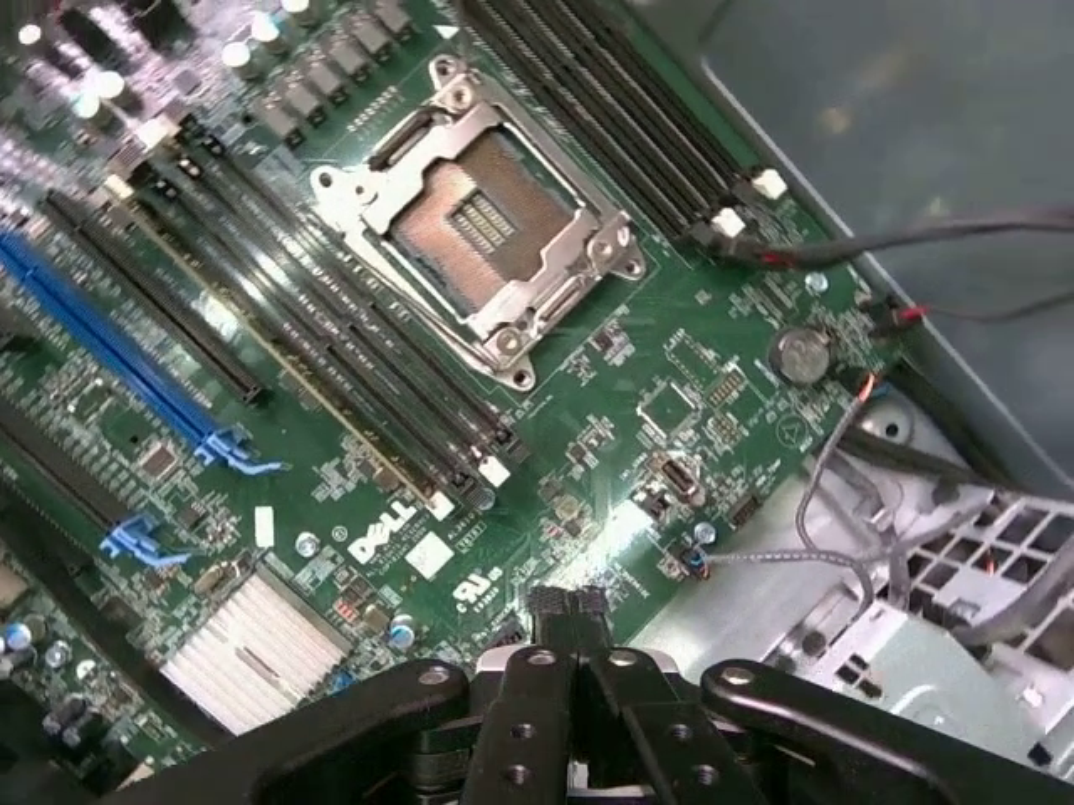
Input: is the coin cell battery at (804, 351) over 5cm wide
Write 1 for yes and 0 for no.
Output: 0
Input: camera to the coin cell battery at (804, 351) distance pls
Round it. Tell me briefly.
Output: Close to 24cm.
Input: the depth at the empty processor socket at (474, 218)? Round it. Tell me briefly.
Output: 23cm or so.
